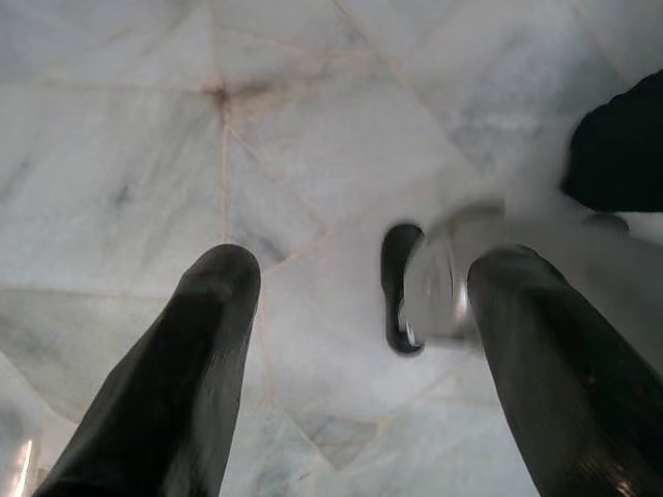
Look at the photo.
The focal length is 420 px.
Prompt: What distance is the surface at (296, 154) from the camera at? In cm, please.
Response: 60.5 cm.

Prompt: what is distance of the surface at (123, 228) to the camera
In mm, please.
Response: 621 mm.

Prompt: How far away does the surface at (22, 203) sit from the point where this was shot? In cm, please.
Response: 62.1 cm.

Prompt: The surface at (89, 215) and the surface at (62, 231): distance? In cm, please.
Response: 4.8 cm.

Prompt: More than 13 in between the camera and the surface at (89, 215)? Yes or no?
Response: Yes.

